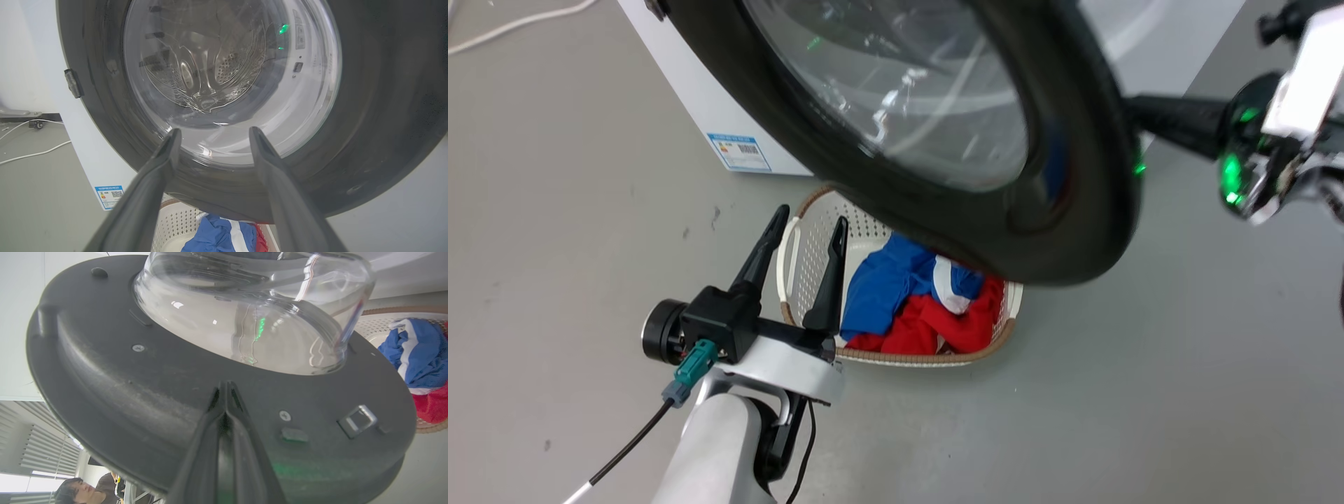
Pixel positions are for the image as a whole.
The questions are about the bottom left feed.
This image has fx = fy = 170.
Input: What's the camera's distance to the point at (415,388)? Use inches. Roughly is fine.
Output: Approximately 13 in.
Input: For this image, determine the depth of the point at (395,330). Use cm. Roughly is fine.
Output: Depth: 37 cm.
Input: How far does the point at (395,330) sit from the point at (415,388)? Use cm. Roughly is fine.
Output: Close to 13 cm.
